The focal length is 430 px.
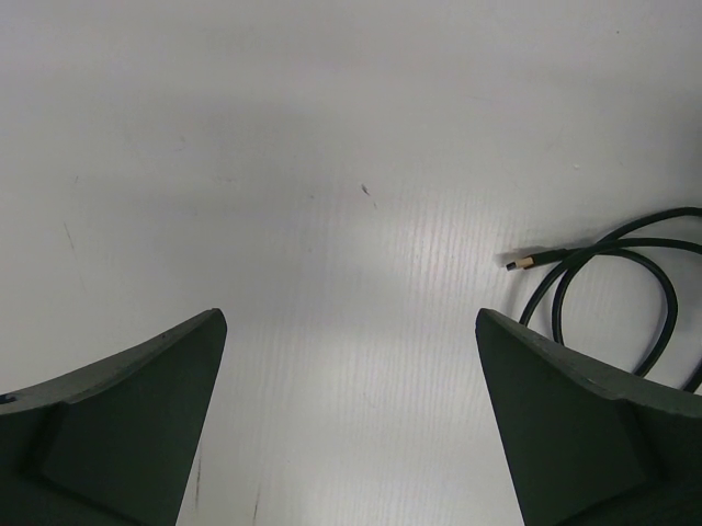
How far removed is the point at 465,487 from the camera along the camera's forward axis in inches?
11.83

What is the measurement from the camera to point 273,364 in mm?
282

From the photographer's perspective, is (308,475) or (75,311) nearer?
(75,311)

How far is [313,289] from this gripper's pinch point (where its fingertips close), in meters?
0.128

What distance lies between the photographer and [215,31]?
25.2 cm

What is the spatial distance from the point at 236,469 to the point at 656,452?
283mm

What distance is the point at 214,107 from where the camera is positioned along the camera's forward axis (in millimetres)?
258

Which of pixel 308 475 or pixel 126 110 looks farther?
pixel 308 475

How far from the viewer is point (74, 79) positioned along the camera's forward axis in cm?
25.2

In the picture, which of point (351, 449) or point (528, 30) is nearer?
point (528, 30)

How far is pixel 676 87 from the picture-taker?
26.7 centimetres

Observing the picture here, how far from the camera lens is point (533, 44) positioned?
26.0cm

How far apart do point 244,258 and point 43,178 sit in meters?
0.130

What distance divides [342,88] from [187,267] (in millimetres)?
147

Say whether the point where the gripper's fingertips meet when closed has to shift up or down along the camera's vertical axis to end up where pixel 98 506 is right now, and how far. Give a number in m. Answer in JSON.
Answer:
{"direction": "down", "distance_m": 0.026}

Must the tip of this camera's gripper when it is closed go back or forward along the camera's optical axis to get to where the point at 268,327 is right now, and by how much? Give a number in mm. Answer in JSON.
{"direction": "forward", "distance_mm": 128}

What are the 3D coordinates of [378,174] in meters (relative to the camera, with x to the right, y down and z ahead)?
(0.016, -0.059, 0.267)

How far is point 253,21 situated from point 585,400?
264 millimetres

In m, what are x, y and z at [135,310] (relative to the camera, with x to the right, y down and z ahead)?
(-0.139, 0.026, 0.273)

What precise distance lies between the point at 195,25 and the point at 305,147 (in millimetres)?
95

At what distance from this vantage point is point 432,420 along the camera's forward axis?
0.958 ft

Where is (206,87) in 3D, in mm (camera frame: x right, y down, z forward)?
(-88, -109, 256)

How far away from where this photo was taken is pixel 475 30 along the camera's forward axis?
25.8cm

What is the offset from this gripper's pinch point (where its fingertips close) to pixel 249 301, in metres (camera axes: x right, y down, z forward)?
(-0.065, 0.003, 0.126)

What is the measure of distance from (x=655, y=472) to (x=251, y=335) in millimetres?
243
